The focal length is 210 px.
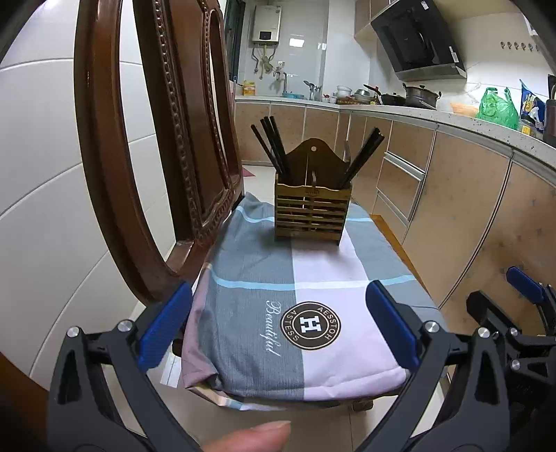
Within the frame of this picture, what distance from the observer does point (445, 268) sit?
0.59 m

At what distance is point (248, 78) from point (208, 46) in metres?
2.52

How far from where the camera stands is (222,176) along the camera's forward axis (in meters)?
0.39

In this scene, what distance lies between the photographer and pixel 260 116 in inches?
83.12

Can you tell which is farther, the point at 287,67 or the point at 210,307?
the point at 287,67

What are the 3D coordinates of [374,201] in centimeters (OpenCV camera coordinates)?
(61.1, -12.2, 125.9)

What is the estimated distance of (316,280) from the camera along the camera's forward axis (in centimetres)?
34.7

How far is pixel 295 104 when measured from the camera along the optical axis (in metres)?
2.03

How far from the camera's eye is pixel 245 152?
232.6 centimetres

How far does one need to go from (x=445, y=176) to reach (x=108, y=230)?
3.037 ft

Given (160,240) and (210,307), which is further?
(160,240)

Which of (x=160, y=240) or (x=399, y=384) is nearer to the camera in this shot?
(x=399, y=384)

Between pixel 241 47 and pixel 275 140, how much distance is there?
269.4 cm

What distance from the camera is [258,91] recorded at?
239.2 cm

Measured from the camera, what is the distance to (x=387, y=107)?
3.295ft

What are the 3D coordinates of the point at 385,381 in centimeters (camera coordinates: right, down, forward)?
(13.2, 19.8, 18.1)

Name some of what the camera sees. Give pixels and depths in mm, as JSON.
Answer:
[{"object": "slatted wooden utensil holder", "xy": [310, 214], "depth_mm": 407}, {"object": "cloth-covered chair seat", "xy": [295, 288], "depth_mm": 331}]

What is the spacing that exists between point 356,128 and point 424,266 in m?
1.30
